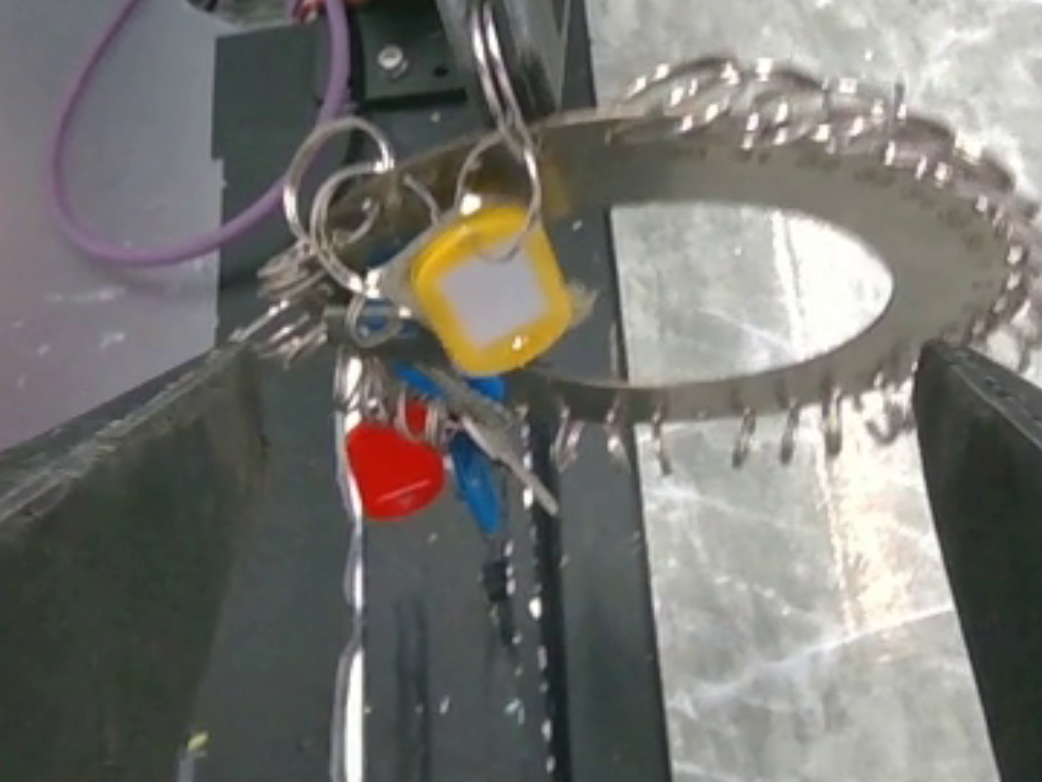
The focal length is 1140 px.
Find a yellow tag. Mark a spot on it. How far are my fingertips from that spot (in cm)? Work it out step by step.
Where the fingertips would meet: pixel (585, 368), depth ≈ 14.9 cm
Yellow tag: pixel (493, 302), depth ≈ 16.9 cm
Ahead = object depth - fingertip depth = 16.9 - 14.9 = 2.0 cm
Right of the fingertips ≈ -1.4 cm
Down from the fingertips ≈ -0.7 cm
Total distance = √(ahead² + right² + down²) = √(2.0² + (-1.4)² + (-0.7)²) = 2.5 cm
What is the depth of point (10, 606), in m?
0.089
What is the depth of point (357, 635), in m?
0.384
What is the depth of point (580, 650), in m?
0.384
